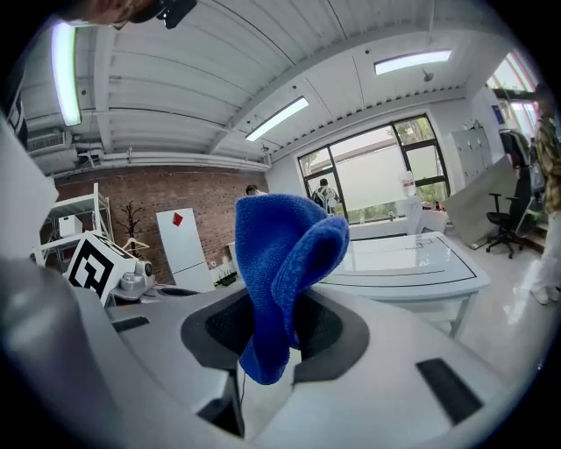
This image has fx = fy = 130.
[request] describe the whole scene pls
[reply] A wide fisheye view of a bright indoor workspace with a white ceiling, strip lights and a brick wall. The gripper has a bunched blue cloth between its jaws, with a white table just beyond. There are big windows at the back, and an office chair and part of a person on the right.
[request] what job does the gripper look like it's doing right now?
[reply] Holding up a cloth
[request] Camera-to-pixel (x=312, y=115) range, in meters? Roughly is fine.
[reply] approx. 2.2 metres
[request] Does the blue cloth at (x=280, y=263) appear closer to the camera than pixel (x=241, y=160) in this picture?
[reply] yes
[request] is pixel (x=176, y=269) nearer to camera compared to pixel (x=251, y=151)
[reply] yes
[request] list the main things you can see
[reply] A blue cloth, the gripper jaws, a white table, a black office chair, a white shelf, a black and white square marker, windows, ceiling lights and people.
